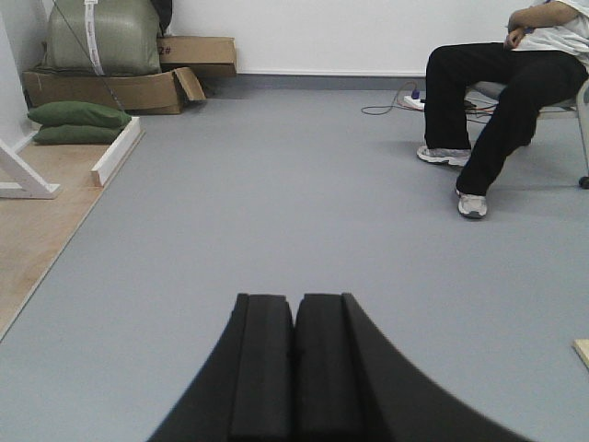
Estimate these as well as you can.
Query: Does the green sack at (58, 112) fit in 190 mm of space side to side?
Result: Yes.
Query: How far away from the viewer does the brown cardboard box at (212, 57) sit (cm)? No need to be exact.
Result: 286 cm.
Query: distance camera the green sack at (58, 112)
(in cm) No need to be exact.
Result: 227 cm.
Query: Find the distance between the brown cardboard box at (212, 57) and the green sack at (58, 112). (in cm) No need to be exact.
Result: 99 cm.
